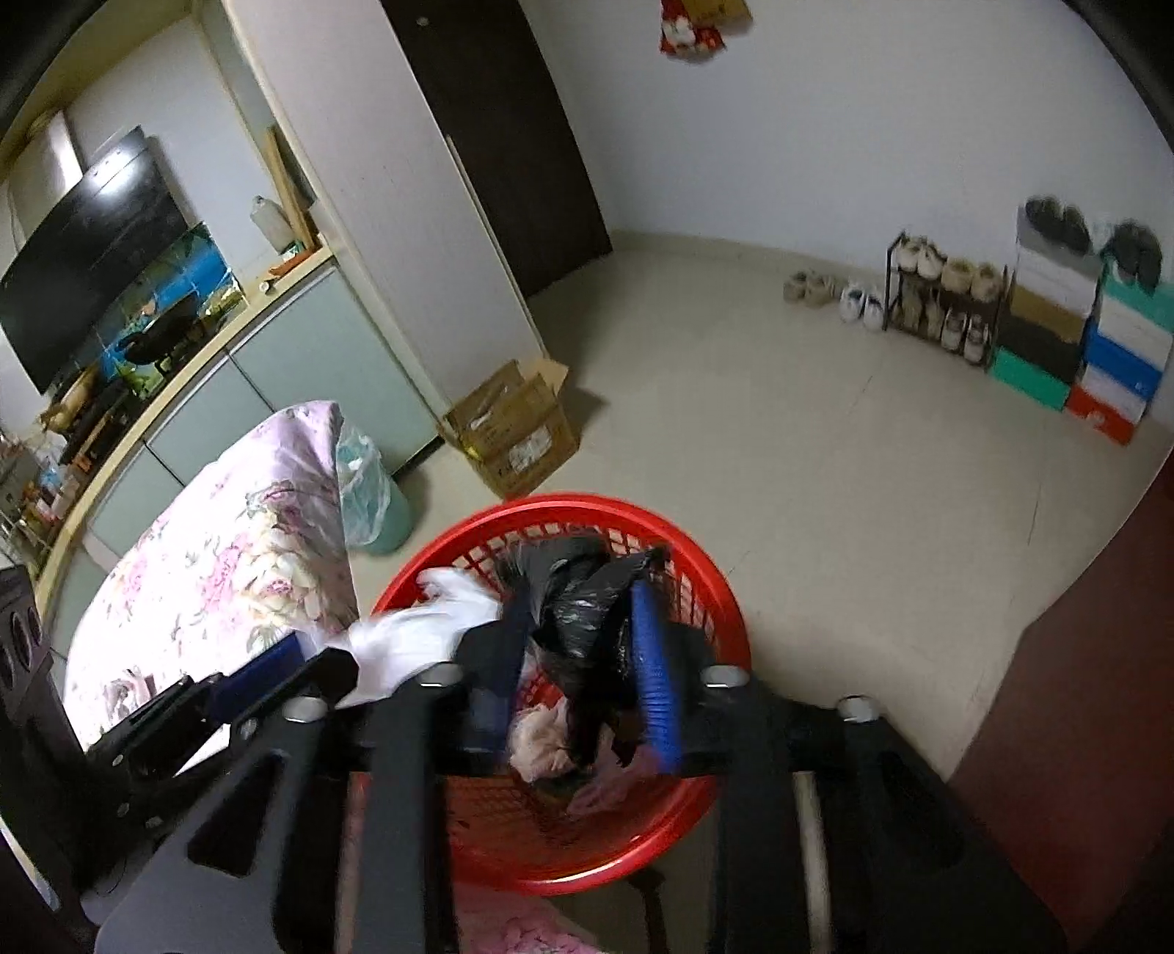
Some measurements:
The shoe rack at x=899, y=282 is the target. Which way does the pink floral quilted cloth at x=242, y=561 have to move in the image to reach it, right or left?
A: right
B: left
A
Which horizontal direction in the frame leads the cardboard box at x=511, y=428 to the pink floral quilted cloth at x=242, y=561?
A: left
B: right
A
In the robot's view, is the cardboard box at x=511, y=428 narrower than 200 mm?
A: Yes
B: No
B
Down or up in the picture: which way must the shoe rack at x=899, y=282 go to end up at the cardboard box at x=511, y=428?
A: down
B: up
A
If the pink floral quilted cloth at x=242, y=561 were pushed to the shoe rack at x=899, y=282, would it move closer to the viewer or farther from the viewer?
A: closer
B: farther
B
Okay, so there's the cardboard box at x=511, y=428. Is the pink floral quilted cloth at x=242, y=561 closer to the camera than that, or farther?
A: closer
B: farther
A
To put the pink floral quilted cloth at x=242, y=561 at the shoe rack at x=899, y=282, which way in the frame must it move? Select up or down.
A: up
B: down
A
